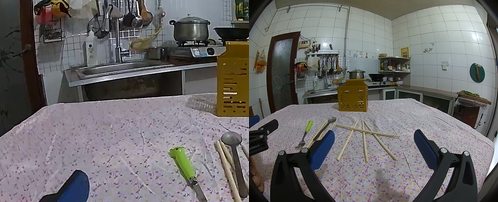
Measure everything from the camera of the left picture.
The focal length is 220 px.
**Question:** Camera distance of the green-handled fork at (x=197, y=190) in m? Format: JSON
**Answer:** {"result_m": 0.237}

**Question:** How far from the camera would you say the metal spoon at (x=235, y=159) is in m? Format: JSON
**Answer:** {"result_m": 0.272}

**Question:** depth from camera for the pot at (x=189, y=30)
(Unit: m) Format: JSON
**Answer:** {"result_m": 1.367}

**Question:** distance camera the point at (x=248, y=129)
(Unit: m) Format: JSON
**Answer:** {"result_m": 0.364}

**Question:** Need to know how much deeper the point at (x=180, y=3) is than the point at (x=238, y=177). (Unit: m) Format: JSON
**Answer:** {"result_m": 1.455}

**Question:** Which lies at a shorter distance from the camera: the point at (x=240, y=165) or the point at (x=149, y=138)? Format: JSON
**Answer:** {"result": "point at (x=240, y=165)"}

